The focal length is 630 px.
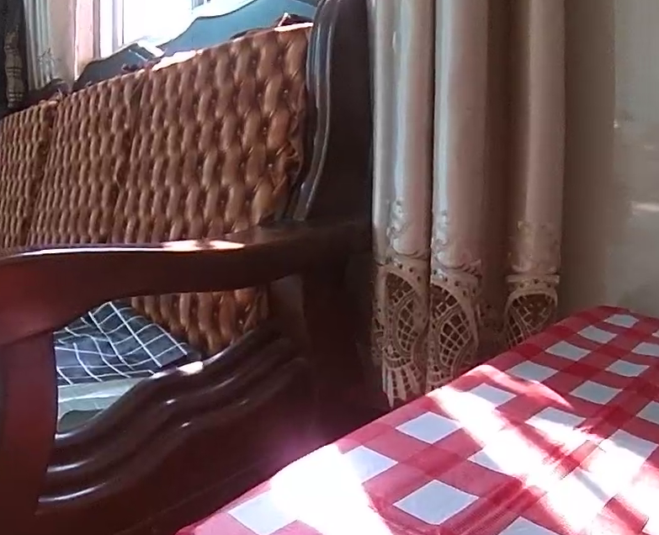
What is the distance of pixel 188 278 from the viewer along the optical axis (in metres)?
0.60

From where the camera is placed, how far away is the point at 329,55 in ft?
2.46

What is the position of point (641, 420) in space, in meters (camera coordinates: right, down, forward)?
(0.209, 0.096, 0.376)

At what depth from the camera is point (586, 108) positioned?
2.181 feet

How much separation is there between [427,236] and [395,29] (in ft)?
0.78

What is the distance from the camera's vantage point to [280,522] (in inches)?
11.22

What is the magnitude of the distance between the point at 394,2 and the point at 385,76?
0.09 m

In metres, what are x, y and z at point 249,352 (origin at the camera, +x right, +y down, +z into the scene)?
(-0.096, 0.100, 0.750)

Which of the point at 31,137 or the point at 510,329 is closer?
the point at 510,329

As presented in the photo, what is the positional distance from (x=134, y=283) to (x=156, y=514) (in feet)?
0.80

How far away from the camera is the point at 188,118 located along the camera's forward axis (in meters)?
0.96

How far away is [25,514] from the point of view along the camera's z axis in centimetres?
50.6

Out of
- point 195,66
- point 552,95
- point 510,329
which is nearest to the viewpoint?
point 552,95

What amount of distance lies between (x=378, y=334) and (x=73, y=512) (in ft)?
1.33

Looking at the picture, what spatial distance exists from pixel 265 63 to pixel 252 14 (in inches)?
6.08

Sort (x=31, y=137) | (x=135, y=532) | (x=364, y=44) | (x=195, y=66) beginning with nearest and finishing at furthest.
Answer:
(x=135, y=532), (x=364, y=44), (x=195, y=66), (x=31, y=137)

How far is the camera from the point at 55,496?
1.745 ft

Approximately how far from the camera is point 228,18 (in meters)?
0.99

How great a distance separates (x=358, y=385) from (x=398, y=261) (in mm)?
188

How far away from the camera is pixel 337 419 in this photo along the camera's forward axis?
0.77 m

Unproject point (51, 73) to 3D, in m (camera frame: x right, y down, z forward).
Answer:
(-0.793, -0.590, 1.634)

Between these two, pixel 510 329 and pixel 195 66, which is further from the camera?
pixel 195 66

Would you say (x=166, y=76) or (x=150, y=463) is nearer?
(x=150, y=463)
